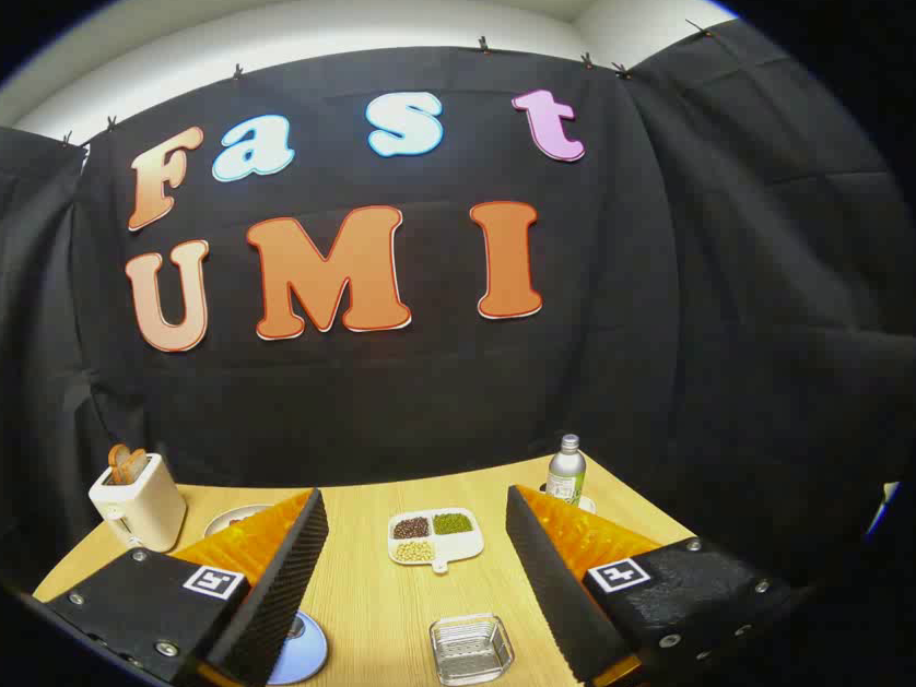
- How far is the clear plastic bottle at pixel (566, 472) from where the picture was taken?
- The camera is 45.0 centimeters from the clear plastic bottle at pixel (566, 472).
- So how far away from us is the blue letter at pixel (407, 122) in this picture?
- The blue letter at pixel (407, 122) sits about 71.8 centimeters away.
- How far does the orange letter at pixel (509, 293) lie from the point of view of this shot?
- The camera is 78.4 centimeters from the orange letter at pixel (509, 293).
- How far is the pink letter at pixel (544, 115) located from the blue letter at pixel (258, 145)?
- Best guess: 76.8 centimeters.
